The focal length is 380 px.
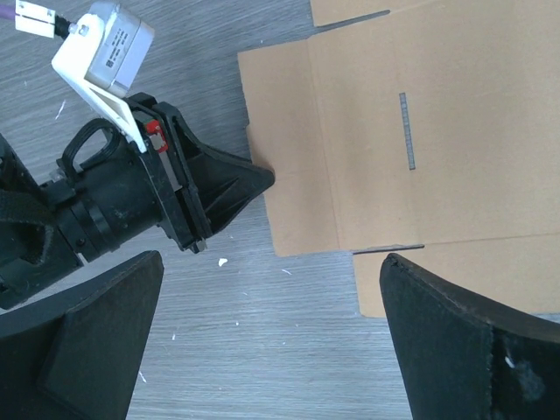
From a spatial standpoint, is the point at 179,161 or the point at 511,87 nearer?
the point at 179,161

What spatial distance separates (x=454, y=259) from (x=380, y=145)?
0.107 meters

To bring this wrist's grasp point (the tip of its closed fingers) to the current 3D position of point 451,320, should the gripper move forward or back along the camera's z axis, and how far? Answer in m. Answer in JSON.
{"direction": "back", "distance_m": 0.059}

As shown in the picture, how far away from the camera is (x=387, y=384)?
1.083ft

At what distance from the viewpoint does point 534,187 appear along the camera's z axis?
0.274 m

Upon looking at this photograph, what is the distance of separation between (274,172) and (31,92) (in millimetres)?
295

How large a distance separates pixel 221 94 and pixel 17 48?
255 mm

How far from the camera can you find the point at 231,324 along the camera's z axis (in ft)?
1.219

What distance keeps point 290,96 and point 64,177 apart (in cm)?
18.5

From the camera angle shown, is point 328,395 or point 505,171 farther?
point 328,395

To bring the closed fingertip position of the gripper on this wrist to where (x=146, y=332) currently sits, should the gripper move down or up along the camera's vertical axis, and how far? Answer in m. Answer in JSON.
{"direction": "down", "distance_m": 0.024}

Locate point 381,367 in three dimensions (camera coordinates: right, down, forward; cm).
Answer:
(8.9, 13.9, 33.0)

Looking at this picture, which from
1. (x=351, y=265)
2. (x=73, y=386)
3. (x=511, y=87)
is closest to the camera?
(x=73, y=386)

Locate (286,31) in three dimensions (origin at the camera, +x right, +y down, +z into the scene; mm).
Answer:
(6, -148, 314)

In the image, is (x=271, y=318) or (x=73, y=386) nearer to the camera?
(x=73, y=386)

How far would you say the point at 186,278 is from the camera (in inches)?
14.98

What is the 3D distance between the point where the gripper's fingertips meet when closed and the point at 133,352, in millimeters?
57

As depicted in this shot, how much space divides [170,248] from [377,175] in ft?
0.707

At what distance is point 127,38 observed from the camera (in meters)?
0.194

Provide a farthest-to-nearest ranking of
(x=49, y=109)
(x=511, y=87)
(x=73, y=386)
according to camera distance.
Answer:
1. (x=49, y=109)
2. (x=511, y=87)
3. (x=73, y=386)

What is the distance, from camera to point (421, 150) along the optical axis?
11.60 inches

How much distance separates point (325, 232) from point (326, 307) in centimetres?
6.9

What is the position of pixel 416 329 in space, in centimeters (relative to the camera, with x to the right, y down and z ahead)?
(4.0, 3.5, 11.1)

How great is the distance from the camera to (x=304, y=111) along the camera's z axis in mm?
319

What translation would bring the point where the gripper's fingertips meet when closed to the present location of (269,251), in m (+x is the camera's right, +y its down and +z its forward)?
(-0.005, 0.018, 0.199)

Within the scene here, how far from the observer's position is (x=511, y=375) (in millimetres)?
67

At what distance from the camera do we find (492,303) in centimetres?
9.4
